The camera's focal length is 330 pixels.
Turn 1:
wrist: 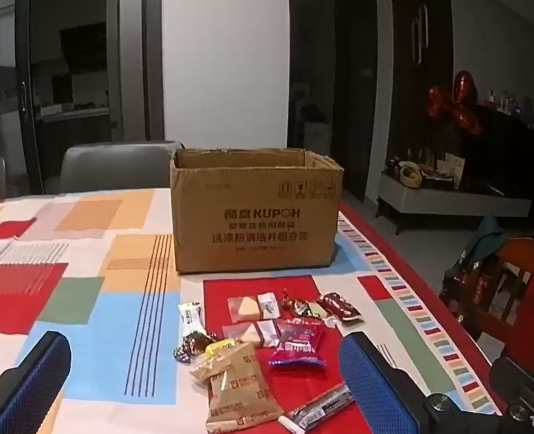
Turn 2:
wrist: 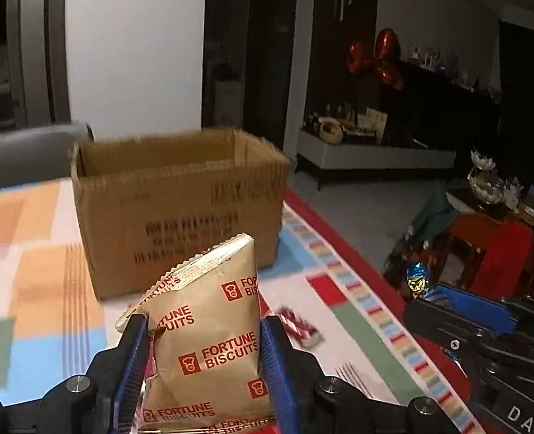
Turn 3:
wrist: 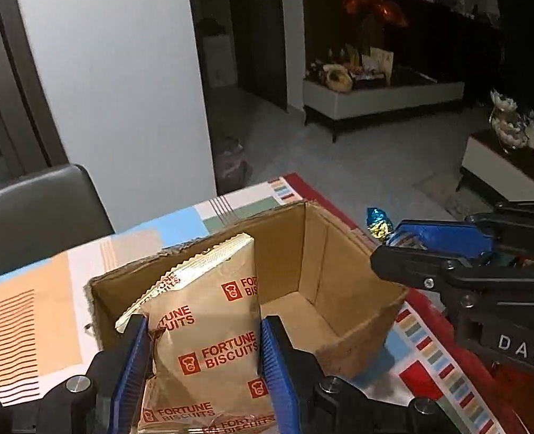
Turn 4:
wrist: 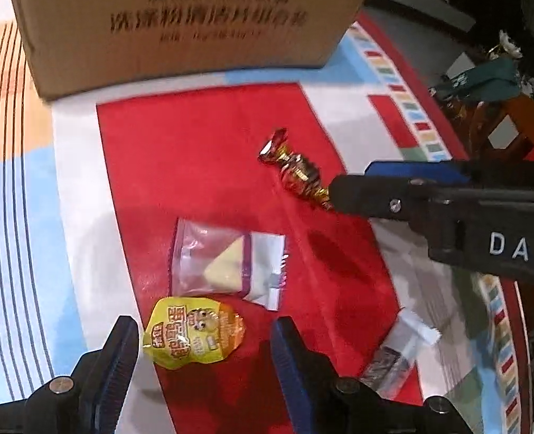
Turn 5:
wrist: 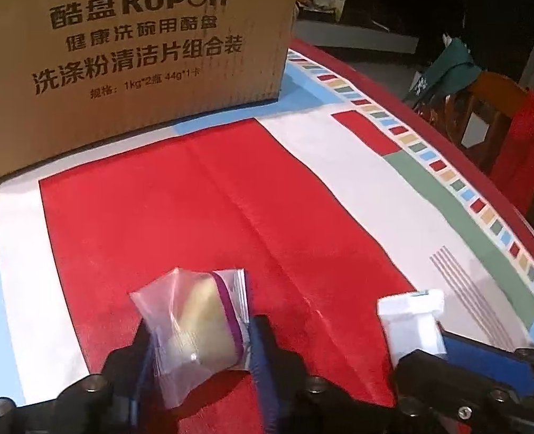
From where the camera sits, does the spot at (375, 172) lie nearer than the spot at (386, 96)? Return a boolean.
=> True
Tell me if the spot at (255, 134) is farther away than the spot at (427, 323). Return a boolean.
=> True
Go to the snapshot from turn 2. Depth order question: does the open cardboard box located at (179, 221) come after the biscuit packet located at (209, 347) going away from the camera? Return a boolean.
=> True
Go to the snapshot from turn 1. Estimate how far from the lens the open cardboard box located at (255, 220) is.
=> Depth: 17.2 in.
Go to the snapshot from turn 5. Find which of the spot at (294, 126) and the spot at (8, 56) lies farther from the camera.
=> The spot at (294, 126) is more distant.
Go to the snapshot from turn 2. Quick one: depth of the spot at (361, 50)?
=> Around 93.4 in.
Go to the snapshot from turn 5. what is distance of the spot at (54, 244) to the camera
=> Its depth is about 5.3 in.
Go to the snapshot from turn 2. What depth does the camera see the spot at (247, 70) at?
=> Approximately 134.8 in.
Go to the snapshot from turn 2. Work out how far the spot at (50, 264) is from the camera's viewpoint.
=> 14.7 in or so.
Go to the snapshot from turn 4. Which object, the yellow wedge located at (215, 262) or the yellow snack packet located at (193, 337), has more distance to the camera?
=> Farther: the yellow wedge
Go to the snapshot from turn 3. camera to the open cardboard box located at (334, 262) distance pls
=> 13.1 in, roughly.
